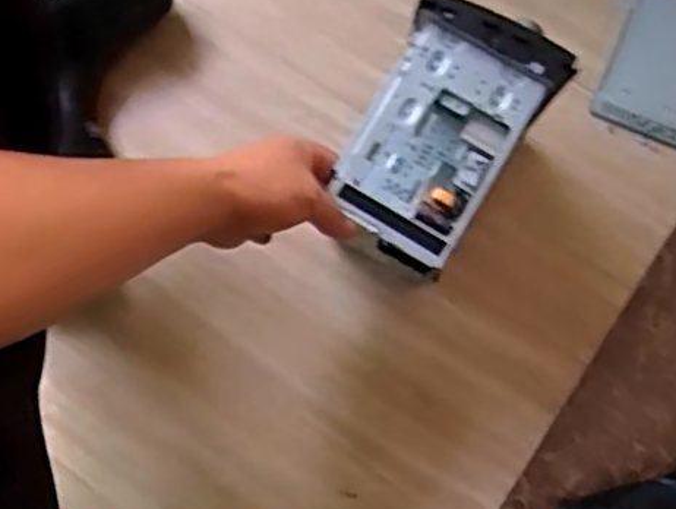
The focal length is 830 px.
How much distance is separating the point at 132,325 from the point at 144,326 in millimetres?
11

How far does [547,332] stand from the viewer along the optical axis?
2.459 feet

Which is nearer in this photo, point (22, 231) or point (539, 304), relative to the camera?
point (22, 231)

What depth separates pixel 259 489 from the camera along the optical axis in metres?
0.716

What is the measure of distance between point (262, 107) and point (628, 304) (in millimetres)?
383

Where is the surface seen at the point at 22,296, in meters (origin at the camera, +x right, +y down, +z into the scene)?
(-0.139, 0.018, 0.366)

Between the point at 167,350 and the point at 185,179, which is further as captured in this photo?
the point at 167,350

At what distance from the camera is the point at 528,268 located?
765 millimetres

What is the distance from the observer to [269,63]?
0.770 m

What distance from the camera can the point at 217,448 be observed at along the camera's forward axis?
0.729 metres

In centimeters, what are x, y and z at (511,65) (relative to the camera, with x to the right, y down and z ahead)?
(12.4, -13.6, 59.4)

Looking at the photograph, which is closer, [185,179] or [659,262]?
[185,179]

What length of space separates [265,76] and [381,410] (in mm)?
324

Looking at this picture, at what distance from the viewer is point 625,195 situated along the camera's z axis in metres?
0.780

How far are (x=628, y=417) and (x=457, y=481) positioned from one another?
0.536 ft

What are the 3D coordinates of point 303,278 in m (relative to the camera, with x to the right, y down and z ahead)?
(-0.031, 0.022, 0.754)

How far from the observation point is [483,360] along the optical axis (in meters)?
0.741

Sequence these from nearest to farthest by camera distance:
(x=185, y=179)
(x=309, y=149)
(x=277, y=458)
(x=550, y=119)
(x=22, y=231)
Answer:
(x=22, y=231)
(x=185, y=179)
(x=309, y=149)
(x=277, y=458)
(x=550, y=119)

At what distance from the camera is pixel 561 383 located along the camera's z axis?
2.409 ft

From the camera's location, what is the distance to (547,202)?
0.783 meters

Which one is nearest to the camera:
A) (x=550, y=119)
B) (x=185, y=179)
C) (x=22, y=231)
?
(x=22, y=231)

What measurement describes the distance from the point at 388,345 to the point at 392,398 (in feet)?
0.153

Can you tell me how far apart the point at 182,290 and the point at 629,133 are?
1.466 feet
